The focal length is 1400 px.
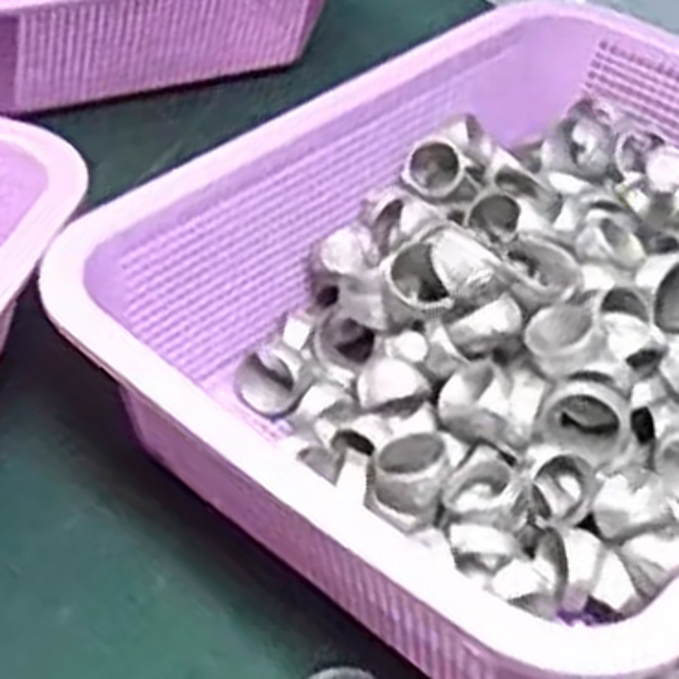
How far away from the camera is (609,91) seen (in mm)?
593

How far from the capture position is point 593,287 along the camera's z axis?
1.628 feet

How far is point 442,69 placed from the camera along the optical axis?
555 millimetres

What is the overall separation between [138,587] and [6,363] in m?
0.103

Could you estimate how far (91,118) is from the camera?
0.636 meters

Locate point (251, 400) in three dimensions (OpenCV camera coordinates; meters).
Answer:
(-0.032, 0.021, 0.500)

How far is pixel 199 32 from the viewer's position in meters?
0.635

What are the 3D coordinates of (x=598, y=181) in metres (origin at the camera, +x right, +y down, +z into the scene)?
(0.103, -0.064, 0.568)

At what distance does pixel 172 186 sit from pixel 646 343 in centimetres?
16.7

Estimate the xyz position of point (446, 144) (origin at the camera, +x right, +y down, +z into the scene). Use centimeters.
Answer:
(4.1, -7.6, 54.6)

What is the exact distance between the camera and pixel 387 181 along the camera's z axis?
1.780 ft

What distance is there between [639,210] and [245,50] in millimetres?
213

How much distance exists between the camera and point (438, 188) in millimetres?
546

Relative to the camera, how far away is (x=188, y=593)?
1.465ft

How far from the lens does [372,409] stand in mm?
476
